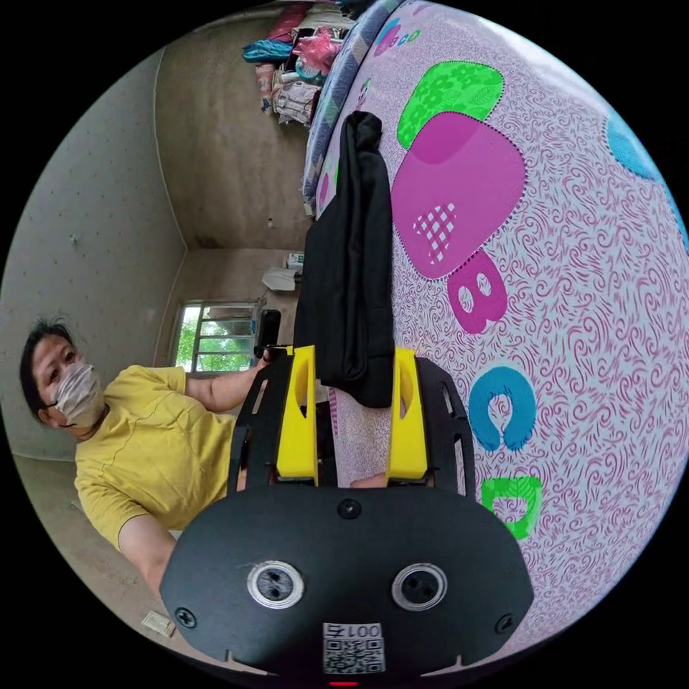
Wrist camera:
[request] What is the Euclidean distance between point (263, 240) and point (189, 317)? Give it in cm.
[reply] 215.4
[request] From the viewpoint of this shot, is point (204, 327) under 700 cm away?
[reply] yes
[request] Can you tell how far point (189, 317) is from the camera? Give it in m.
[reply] 3.268
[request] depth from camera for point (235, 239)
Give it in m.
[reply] 3.412
